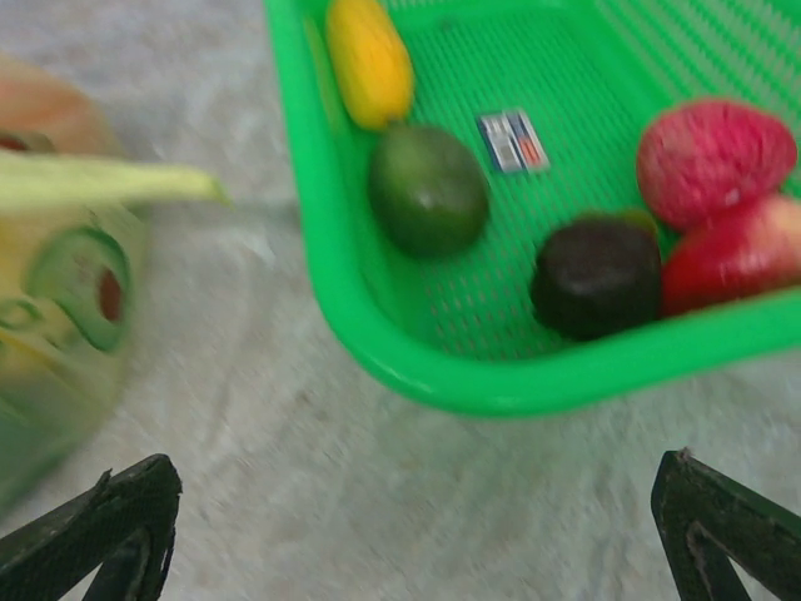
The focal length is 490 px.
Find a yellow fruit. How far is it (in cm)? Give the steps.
Location: (371, 61)
Endpoints: (335, 70), (407, 54)
Size in the image = √((407 − 335)² + (70 − 54)²) = 74 px
Physical size ≈ 4.7 cm
Distance from the camera = focal length × physical size / size in the image = 490 × 4.7 / 74 = 31.1 cm
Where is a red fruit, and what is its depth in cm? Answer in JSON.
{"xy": [710, 155], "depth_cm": 22.7}
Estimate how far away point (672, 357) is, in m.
0.14
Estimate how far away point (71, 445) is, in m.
0.23
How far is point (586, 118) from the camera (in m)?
0.32
